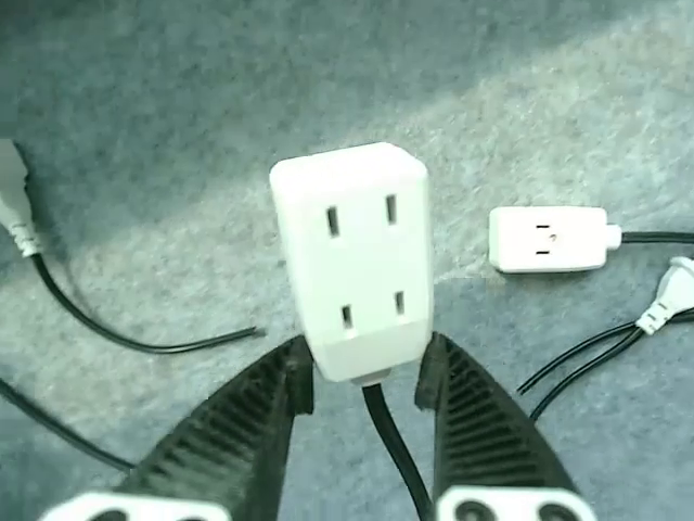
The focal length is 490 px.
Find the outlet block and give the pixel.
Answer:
(352,250)

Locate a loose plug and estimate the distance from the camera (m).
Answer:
(664, 296), 0.241 m

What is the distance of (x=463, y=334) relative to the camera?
0.804 feet

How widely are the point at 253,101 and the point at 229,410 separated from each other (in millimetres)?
178

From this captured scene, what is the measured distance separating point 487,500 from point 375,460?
7.39 inches

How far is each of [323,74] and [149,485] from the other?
0.662ft

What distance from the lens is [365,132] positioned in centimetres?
23.8

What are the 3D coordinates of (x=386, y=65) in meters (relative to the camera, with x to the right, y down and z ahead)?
(0.014, -0.094, 0.235)

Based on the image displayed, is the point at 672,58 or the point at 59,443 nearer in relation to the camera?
the point at 672,58

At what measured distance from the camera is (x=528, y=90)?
23.5cm

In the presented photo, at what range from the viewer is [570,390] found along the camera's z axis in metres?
0.246

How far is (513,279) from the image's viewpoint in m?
0.242

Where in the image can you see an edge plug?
(9, 195)

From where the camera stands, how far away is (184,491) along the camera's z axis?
0.080 metres

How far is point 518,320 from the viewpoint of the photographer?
0.244m

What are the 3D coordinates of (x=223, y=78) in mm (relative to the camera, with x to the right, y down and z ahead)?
(-65, -88, 238)

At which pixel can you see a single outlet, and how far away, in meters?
(548, 240), 0.225 meters

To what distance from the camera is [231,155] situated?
0.789 feet

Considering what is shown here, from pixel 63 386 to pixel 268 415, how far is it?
0.683 feet
